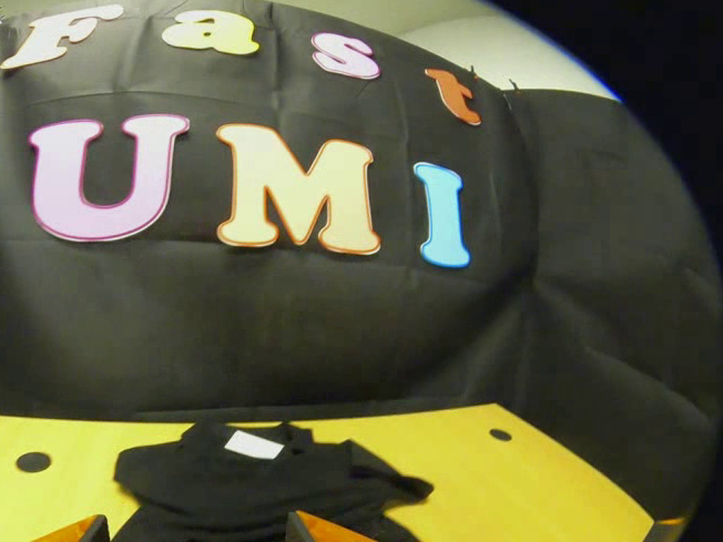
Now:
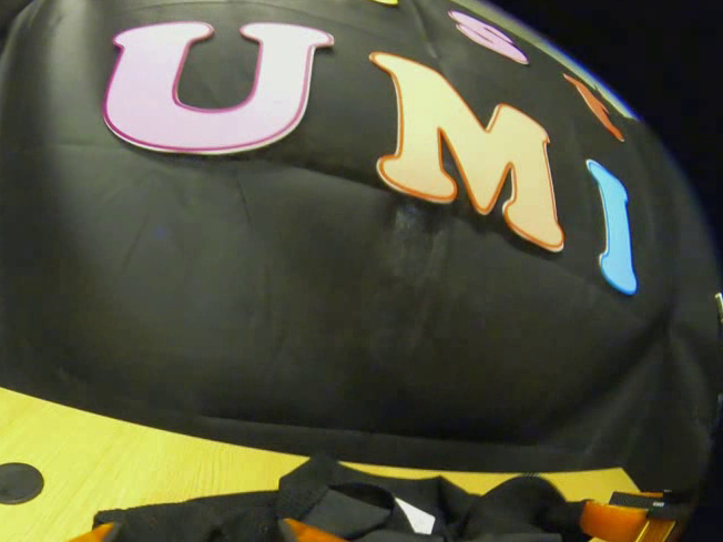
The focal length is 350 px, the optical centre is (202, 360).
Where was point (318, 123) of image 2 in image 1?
[178, 204]
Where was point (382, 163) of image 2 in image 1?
[221, 228]
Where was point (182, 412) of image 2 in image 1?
[123, 412]
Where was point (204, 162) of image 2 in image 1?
[107, 245]
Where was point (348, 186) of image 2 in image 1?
[203, 246]
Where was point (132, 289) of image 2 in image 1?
[75, 337]
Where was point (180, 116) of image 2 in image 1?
[86, 213]
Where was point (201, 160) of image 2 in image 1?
[105, 244]
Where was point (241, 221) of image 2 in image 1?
[135, 285]
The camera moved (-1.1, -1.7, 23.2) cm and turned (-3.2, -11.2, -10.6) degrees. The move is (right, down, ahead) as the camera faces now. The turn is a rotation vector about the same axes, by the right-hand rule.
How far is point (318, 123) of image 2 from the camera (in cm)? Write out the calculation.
Same point in image 1: (178, 204)
Lens distortion: too large to triangulate
Estimated depth ≈ 30.1 cm
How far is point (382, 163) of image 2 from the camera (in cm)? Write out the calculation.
Same point in image 1: (221, 228)
Lens distortion: too large to triangulate
Estimated depth ≈ 30.2 cm
